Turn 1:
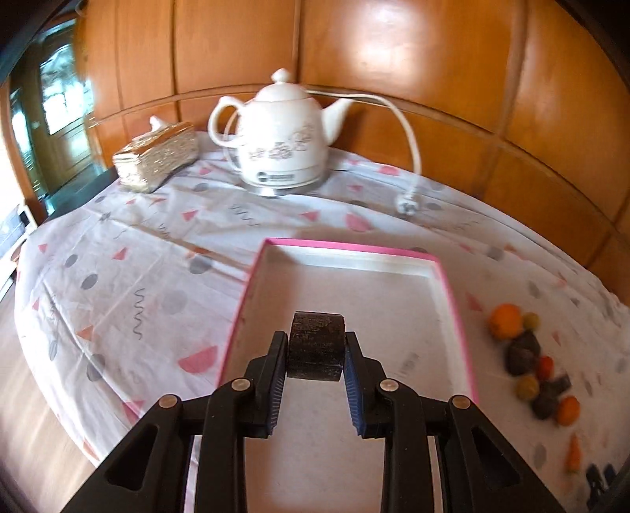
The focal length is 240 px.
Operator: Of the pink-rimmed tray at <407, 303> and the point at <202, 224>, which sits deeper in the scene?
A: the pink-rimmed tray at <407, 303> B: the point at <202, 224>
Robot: B
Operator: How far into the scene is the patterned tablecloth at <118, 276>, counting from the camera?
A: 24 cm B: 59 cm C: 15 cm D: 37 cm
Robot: A
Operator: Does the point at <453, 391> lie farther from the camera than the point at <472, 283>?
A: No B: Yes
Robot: A
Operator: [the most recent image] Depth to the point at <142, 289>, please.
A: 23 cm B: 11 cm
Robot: A
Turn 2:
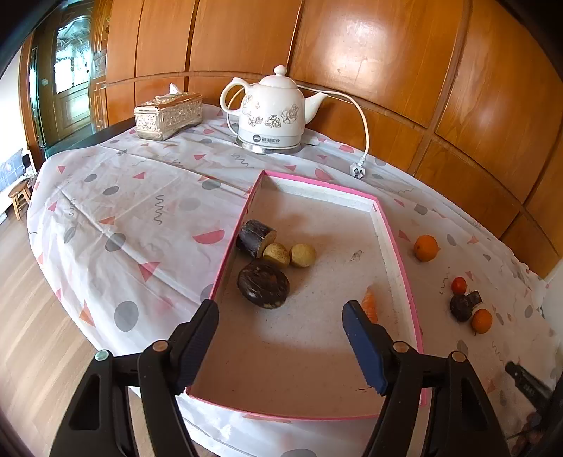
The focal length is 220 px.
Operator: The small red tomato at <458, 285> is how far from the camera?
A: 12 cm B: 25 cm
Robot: B
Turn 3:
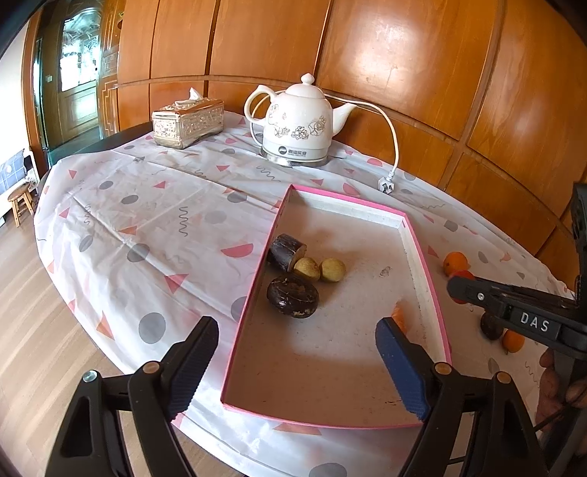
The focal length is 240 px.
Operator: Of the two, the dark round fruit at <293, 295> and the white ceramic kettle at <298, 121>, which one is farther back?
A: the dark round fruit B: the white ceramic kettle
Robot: B
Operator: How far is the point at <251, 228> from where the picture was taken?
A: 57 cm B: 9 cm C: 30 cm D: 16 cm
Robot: C
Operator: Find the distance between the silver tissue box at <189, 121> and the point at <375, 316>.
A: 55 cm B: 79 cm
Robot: A
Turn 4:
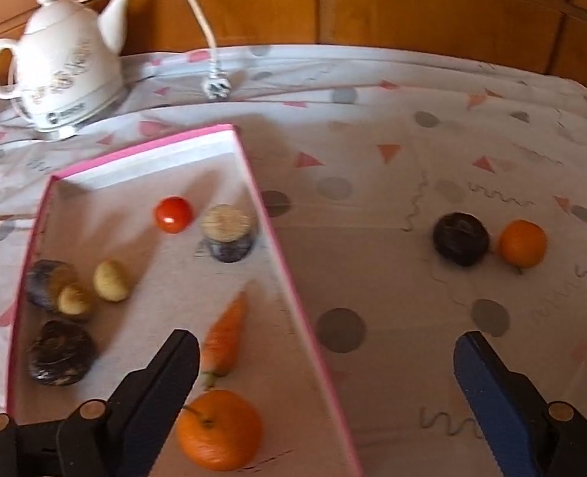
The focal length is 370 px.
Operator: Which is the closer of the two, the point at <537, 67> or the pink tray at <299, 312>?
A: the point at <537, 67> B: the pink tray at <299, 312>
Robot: B
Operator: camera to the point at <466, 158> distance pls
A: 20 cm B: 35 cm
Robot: B
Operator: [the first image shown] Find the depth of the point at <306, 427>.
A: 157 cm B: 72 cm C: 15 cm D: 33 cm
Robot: C
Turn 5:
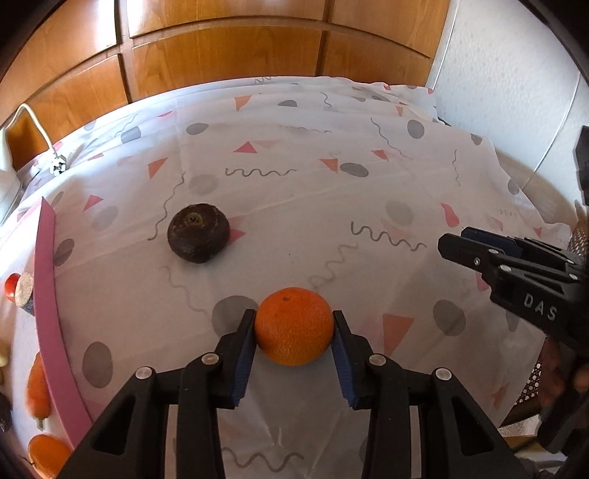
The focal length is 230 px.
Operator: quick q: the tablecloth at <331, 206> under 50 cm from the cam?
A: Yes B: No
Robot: A
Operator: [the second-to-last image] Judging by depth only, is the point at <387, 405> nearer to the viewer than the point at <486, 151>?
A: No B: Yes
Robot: B
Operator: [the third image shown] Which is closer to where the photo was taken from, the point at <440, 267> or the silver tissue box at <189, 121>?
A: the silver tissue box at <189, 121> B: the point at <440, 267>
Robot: B
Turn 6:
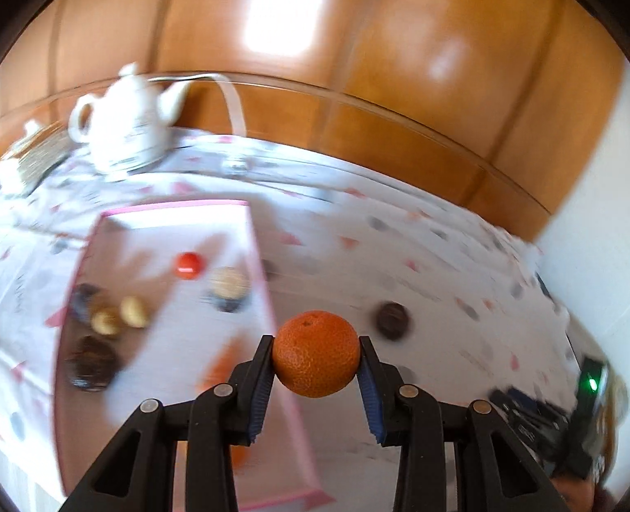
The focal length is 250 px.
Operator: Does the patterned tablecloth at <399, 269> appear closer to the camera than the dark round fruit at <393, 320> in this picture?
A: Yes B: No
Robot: B
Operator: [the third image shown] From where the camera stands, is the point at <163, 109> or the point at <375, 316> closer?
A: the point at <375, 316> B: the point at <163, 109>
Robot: A
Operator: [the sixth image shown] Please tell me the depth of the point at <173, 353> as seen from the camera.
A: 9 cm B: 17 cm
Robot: B
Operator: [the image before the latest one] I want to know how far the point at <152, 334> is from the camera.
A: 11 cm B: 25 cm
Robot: A
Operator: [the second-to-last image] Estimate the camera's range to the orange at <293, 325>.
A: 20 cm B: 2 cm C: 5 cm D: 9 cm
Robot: D
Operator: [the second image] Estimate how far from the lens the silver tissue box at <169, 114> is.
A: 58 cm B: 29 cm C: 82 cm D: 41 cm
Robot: D
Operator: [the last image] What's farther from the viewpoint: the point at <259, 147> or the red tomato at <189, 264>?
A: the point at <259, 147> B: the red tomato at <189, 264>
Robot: A
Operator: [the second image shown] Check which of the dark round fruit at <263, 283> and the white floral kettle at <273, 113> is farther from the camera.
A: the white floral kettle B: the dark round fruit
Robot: A
